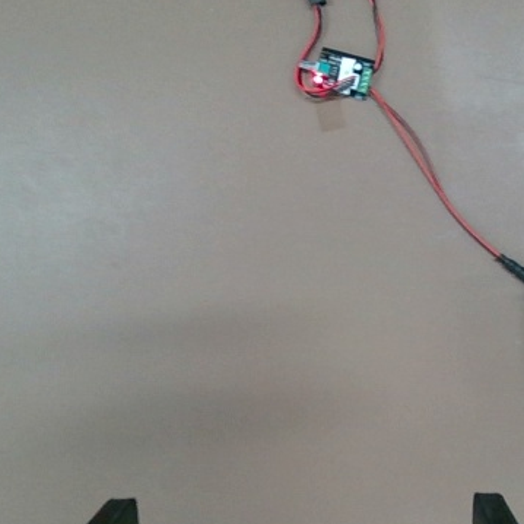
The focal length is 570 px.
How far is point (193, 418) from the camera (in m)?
0.566
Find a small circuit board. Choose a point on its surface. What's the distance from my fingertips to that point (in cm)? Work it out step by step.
Where the fingertips would meet: at (309, 509), depth ~ 16.4 cm
Small circuit board: at (337, 66), depth ~ 49.7 cm
Ahead = object depth - fingertip depth = 49.7 - 16.4 = 33.3 cm
Right of the fingertips ~ 0.4 cm
Down from the fingertips ~ -26.4 cm
Straight-line distance = sqrt(ahead**2 + right**2 + down**2) = sqrt(33.3**2 + 0.4**2 + (-26.4)**2) = 42.5 cm
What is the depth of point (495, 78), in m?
0.497
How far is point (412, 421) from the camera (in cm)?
55.1
